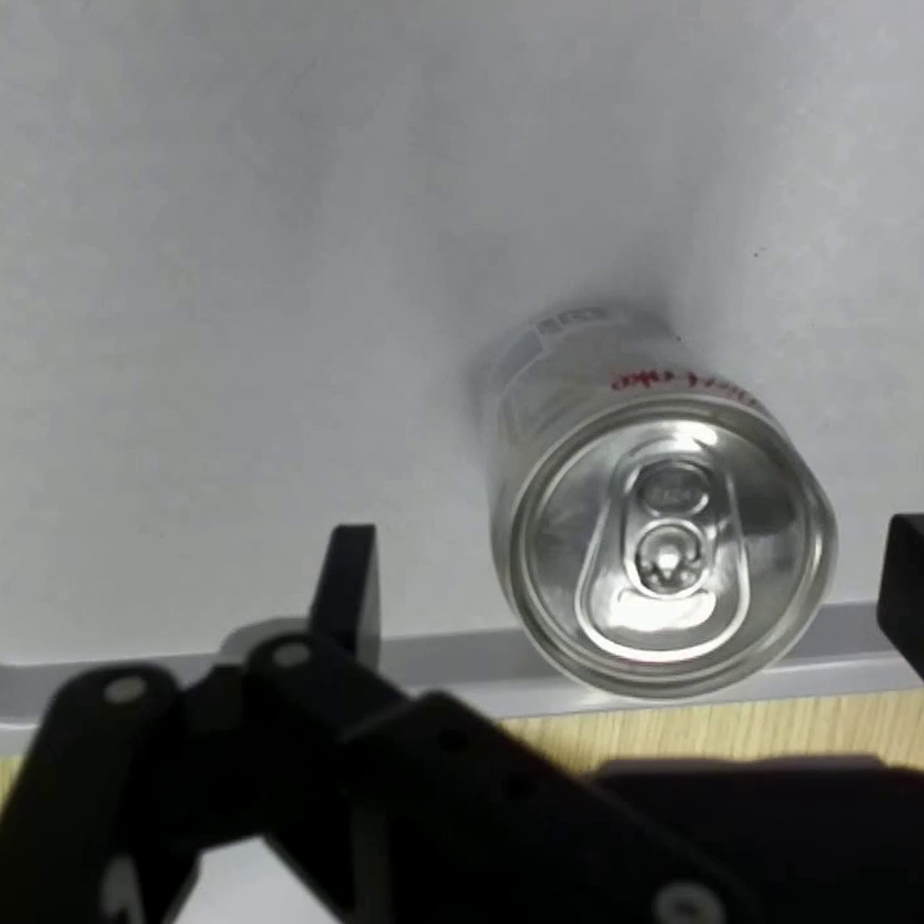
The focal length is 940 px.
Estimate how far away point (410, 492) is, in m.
0.260
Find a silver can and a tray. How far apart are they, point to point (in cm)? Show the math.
Silver can: at (660, 504), depth ≈ 15.1 cm
Tray: at (118, 245), depth ≈ 24.2 cm
Offset across the image ≈ 13.5 cm
Depth offset = 24.2 - 15.1 = 9.1 cm
Total distance = sqrt(offset across the image^2 + depth offset^2) = sqrt(13.5^2 + 9.1^2) = 16.3 cm
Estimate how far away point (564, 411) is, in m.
0.155
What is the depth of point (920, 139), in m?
0.236
